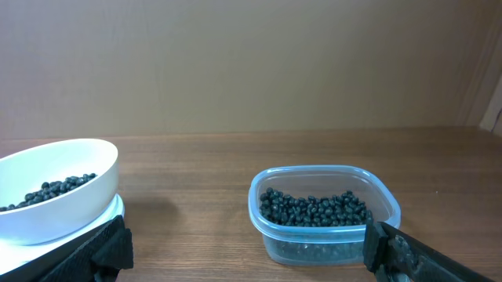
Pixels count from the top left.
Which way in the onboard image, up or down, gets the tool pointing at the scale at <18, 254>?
Down.

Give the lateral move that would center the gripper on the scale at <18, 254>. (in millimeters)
249 mm left.

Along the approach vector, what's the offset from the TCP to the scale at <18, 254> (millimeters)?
123 mm.

